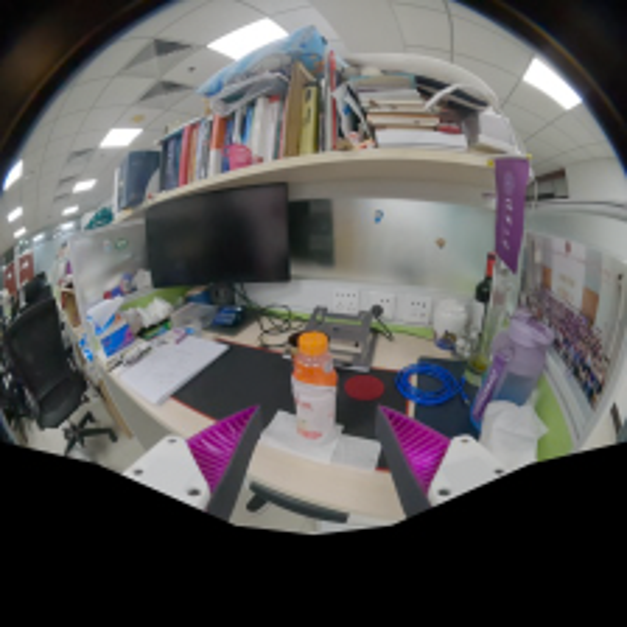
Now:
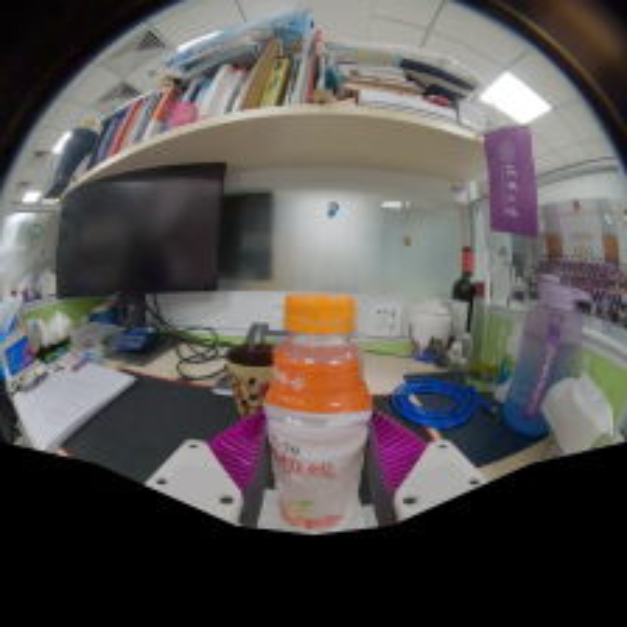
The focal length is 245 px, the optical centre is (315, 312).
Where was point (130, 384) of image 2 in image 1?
[224, 351]
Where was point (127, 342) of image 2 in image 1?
[220, 319]
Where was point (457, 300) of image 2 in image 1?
[477, 300]
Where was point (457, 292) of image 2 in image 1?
[479, 293]
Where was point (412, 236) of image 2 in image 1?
[446, 239]
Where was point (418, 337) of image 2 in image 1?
[437, 328]
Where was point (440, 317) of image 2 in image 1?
[457, 315]
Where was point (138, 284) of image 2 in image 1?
[228, 276]
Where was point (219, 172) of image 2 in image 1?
[282, 190]
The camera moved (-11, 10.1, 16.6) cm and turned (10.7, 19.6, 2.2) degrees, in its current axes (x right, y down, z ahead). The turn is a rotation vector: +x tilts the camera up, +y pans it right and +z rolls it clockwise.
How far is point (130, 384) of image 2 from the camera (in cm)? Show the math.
Match in image 1: (224, 351)
Lens distortion: too large to triangulate
Estimated depth ≈ 34.1 cm
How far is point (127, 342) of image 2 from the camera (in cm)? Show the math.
Match in image 1: (220, 319)
Lens distortion: too large to triangulate
Estimated depth ≈ 46.2 cm
